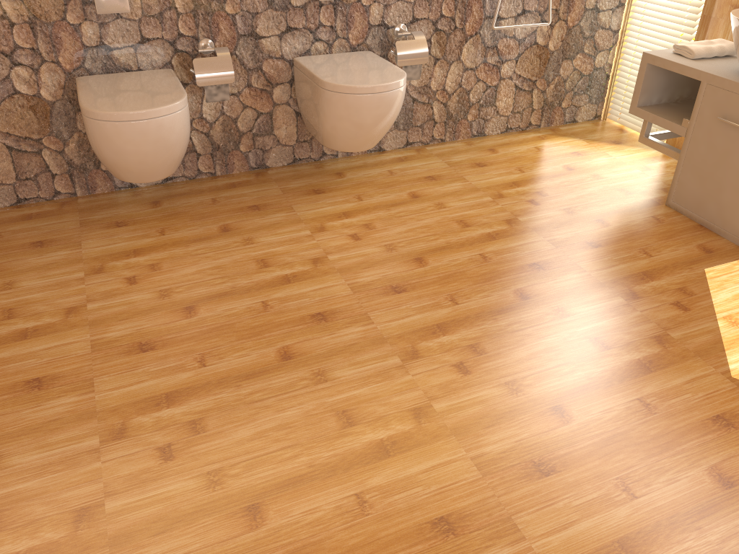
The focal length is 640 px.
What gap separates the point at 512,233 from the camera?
8.32 ft

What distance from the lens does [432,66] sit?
10.1 ft

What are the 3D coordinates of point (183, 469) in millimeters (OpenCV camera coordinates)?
(-444, 462, 1530)

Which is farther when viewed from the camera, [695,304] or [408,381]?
[695,304]

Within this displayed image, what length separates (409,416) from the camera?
169 cm

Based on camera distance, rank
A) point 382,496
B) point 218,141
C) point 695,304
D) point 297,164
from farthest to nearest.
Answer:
point 297,164
point 218,141
point 695,304
point 382,496

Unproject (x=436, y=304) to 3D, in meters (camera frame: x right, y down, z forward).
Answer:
(0.22, 0.09, 2.12)

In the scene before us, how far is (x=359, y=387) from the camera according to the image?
1.78m

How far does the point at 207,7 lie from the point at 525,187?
1547mm

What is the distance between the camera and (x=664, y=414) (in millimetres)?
1708

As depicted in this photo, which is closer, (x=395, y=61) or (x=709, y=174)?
(x=709, y=174)

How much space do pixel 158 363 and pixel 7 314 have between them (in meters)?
0.59

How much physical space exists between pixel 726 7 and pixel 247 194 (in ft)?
7.50

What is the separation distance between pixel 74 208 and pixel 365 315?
1.42 meters

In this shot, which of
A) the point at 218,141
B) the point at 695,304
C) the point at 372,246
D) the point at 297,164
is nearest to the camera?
the point at 695,304

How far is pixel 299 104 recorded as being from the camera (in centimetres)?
288

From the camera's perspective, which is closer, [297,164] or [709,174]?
[709,174]

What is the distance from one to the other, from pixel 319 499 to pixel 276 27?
2010 millimetres

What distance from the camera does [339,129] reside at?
2.61 meters

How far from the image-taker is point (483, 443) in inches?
63.4

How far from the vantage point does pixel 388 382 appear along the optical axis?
1.80 metres

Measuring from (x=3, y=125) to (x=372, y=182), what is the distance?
1504 mm

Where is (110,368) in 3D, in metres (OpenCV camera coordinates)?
(-0.74, 0.26, 1.83)
